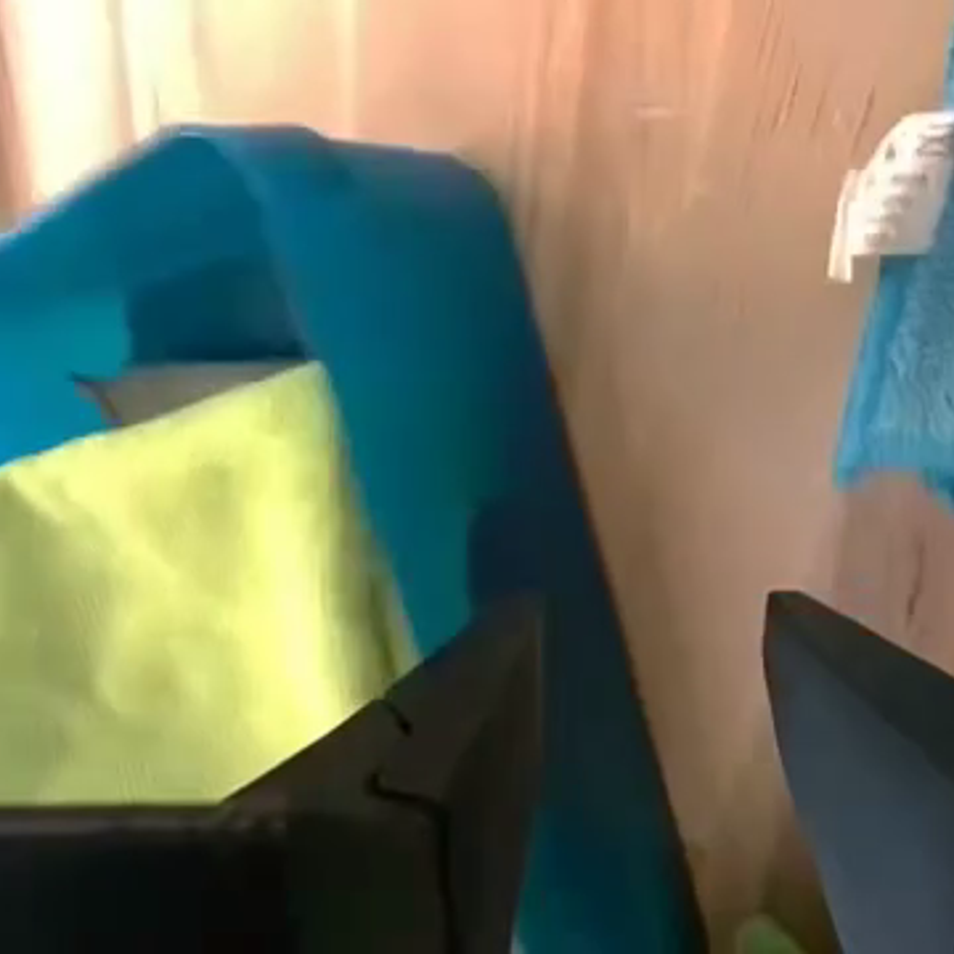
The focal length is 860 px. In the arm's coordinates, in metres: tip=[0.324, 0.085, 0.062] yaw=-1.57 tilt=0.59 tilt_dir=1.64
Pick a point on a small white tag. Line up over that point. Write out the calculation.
Small white tag: pixel (897, 184)
Going straight down, the gripper lands at: (851, 466)
Gap right in the picture ≈ 0.003 m
Gap up in the picture ≈ 0.051 m
Picture right, in the arm's axes = (cos(yaw), sin(yaw)) = (cos(-1.57), sin(-1.57)) = (0.001, -1.000)
Picture up, in the arm's axes = (-sin(yaw), cos(yaw)) = (1.000, 0.001)
Move = gap right * picture right + gap up * picture up = 0.003 * (0.001, -1.000) + 0.051 * (1.000, 0.001) = (0.051, -0.003) m
Target = tip + move = (0.324, 0.085) + (0.051, -0.003) = (0.375, 0.082) m
Distance to move = sqrt(0.051^2 + (-0.003)^2) = 0.051 m
Already lined up (within 0.02 m)? 0.051 >= 0.02, so no
